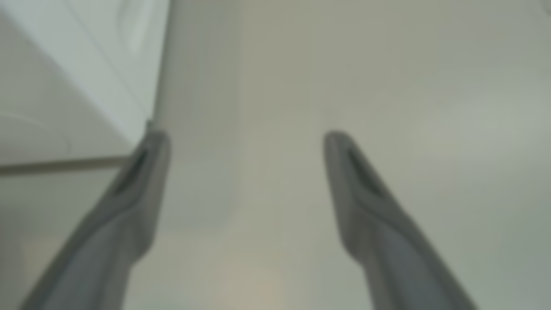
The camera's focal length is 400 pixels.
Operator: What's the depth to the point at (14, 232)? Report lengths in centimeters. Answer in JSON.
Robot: {"result_cm": 41.0}
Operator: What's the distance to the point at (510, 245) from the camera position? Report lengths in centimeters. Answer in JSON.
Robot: {"result_cm": 35.4}
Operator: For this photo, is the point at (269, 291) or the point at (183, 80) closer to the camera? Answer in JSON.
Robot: {"result": "point at (269, 291)"}
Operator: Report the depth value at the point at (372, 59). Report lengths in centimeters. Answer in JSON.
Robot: {"result_cm": 48.1}
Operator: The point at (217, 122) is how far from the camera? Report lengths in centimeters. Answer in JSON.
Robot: {"result_cm": 45.8}
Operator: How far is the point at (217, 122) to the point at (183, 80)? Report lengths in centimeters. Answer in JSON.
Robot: {"result_cm": 9.2}
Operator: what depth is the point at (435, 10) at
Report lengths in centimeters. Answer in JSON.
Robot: {"result_cm": 51.3}
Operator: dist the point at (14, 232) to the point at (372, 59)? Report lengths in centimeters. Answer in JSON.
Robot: {"result_cm": 46.2}
